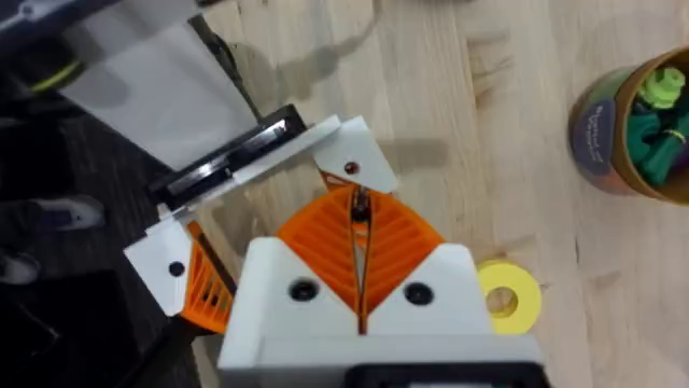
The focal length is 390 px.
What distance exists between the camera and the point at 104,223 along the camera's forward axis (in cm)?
126.5

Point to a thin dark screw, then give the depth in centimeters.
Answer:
(361, 207), 17.9 centimeters

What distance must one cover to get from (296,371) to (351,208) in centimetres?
8.6

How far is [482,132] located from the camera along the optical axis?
1.405 ft

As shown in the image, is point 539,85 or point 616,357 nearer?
point 539,85

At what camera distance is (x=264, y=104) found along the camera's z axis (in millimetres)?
419

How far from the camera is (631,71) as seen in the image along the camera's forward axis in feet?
1.17

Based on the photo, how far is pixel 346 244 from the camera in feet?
0.53

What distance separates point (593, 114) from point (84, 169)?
1361 millimetres

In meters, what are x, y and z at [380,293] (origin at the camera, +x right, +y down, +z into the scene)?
(0.011, 0.038, 0.141)

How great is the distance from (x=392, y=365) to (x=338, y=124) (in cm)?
15.9

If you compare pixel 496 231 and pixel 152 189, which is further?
pixel 496 231

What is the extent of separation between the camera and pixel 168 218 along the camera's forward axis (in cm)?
24.6

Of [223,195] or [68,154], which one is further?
[68,154]

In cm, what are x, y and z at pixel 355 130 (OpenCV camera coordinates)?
(0.4, -3.6, 25.0)

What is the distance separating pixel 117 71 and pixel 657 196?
0.42 meters

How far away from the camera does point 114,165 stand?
1226 mm

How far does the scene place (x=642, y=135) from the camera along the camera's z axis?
0.38 meters
